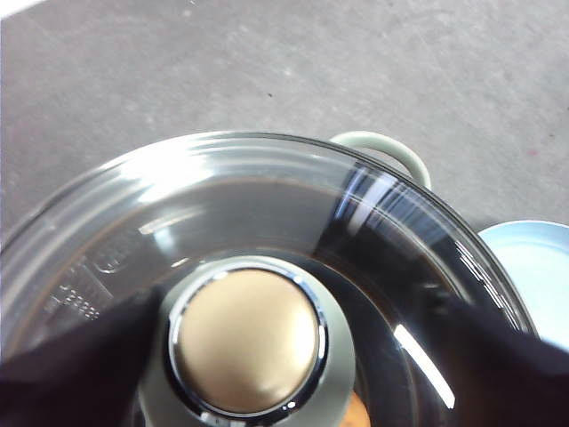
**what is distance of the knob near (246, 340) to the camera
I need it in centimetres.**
~11.1 centimetres

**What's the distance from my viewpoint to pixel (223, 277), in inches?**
~4.8 inches

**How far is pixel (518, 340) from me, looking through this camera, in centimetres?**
~9.1 centimetres

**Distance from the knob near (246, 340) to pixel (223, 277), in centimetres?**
~2.0 centimetres

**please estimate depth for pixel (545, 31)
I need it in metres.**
~0.505 metres

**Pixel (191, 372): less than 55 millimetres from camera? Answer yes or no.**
no

